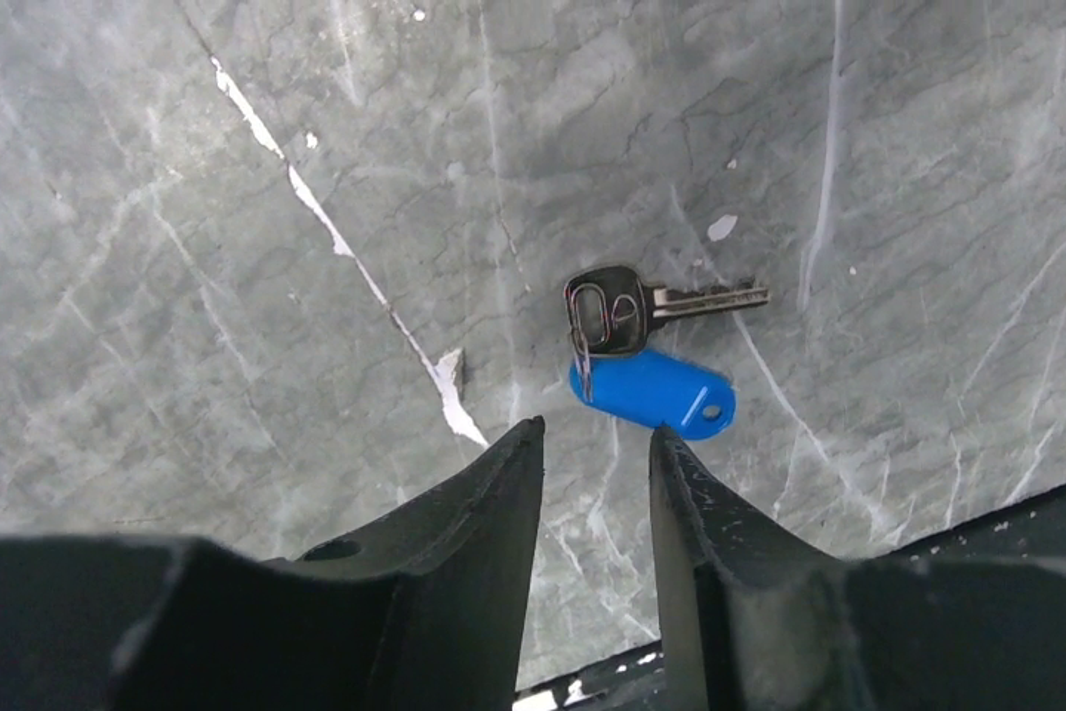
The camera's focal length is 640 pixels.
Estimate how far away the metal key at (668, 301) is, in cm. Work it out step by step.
True size ≈ 5.0 cm
Endpoints: (570, 320), (757, 285)
Apparent size = √((757 - 570)² + (320 - 285)²) = 190 px
Distance = focal length · true size / apparent size = 640 · 5.0 / 190 = 16.8 cm
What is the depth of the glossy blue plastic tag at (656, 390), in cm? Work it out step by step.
True size ≈ 4.4 cm
Endpoints: (592, 368), (732, 417)
Apparent size = √((732 - 592)² + (417 - 368)²) = 148 px
Distance = focal length · true size / apparent size = 640 · 4.4 / 148 = 19.0 cm
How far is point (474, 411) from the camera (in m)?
0.179
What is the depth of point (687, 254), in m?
0.162
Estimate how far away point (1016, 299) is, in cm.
17.7
